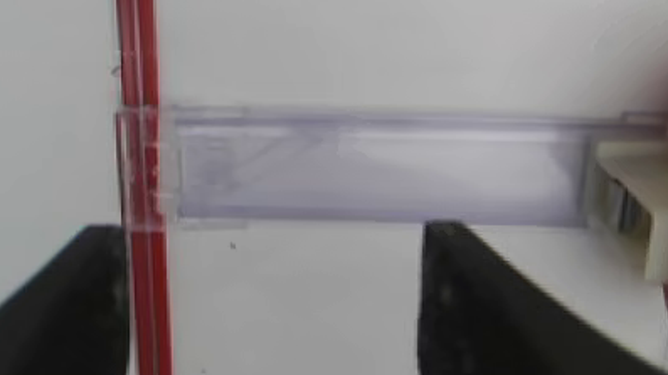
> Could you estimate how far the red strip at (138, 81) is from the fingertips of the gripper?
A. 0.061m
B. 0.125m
B
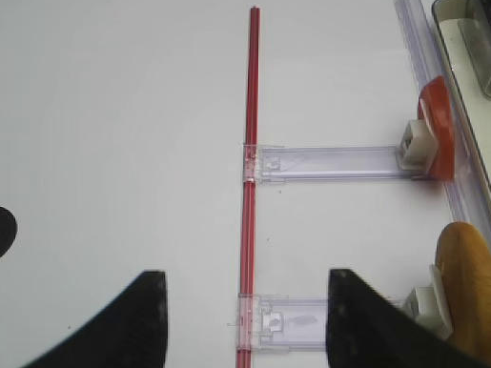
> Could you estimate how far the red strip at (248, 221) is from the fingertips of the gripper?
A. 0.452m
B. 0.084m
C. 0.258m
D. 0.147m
C
